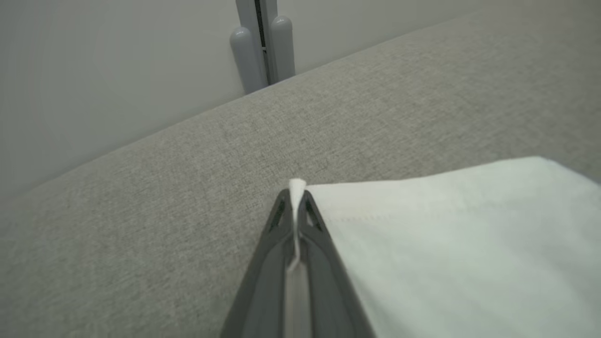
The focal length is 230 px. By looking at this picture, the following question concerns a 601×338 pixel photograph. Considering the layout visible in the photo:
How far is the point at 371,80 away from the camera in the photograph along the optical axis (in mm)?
144

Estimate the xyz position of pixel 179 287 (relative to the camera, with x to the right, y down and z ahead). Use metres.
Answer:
(-0.046, 0.041, 0.085)

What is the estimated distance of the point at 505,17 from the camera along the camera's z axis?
0.604ft

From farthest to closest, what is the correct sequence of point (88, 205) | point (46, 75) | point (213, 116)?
point (46, 75)
point (213, 116)
point (88, 205)

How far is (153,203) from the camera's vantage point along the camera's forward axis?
10.4cm

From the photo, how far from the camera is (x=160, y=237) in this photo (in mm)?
96

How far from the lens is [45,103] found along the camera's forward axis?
232 mm

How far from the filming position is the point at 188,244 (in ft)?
0.307

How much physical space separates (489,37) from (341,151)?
6.31 inches

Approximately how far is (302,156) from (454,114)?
8.6cm

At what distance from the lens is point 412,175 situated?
0.106m

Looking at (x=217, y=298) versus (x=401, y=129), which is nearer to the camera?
(x=217, y=298)

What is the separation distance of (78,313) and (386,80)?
0.614 ft

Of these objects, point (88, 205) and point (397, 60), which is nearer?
point (88, 205)

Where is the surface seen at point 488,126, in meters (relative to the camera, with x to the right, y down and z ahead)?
(0.098, -0.028, 0.119)

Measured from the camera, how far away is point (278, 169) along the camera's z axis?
0.361 ft

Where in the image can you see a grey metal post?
[263, 42]

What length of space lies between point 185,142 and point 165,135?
0.017 m
